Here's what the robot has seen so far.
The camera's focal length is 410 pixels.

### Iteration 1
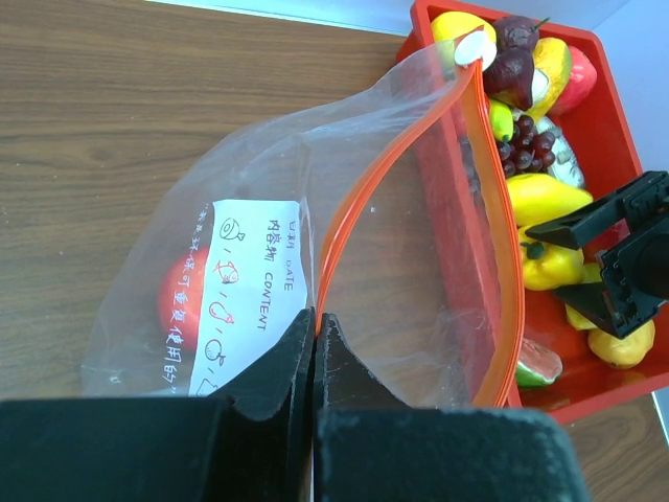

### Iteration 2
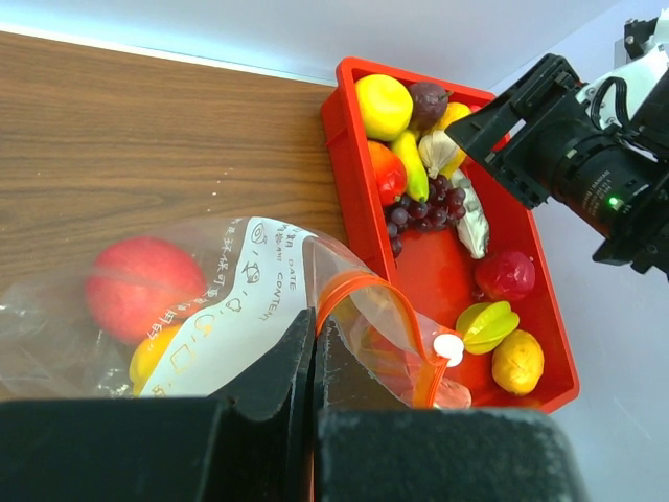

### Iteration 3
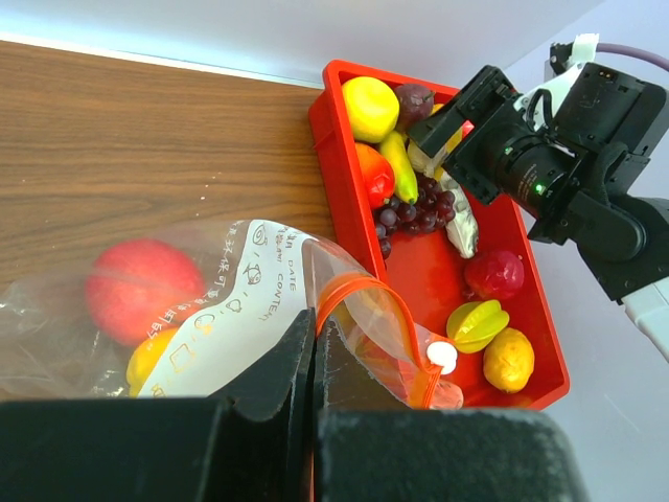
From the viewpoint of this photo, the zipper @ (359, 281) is 5.8 in away.
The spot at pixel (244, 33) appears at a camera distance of 17.0 in.
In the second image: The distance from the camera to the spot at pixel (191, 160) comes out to 15.5 in.
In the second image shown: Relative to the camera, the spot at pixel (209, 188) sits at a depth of 15.6 in.
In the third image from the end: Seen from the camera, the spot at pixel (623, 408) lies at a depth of 19.5 in.
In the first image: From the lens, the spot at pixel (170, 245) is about 12.9 in away.
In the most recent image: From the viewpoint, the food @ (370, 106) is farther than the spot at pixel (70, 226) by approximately 4.4 in.
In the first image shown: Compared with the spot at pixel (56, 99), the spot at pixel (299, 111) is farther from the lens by 3.4 in.
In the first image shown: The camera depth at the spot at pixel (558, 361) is 17.5 in.
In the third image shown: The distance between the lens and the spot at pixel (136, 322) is 10.6 in.
